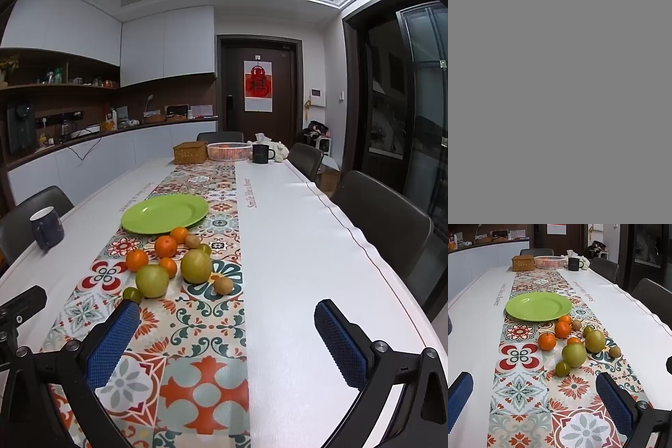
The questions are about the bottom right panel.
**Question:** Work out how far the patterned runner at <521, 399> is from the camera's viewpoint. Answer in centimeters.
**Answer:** Approx. 23.0cm.

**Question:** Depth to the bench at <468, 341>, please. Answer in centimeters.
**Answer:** Approx. 33.7cm.

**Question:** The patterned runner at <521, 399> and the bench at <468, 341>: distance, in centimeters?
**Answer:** Approx. 22.6cm.

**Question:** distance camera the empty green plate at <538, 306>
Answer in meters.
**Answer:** Approx. 0.502m.

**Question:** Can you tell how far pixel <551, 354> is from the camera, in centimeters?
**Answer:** Approx. 32.7cm.

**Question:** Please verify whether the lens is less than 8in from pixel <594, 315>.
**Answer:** No.

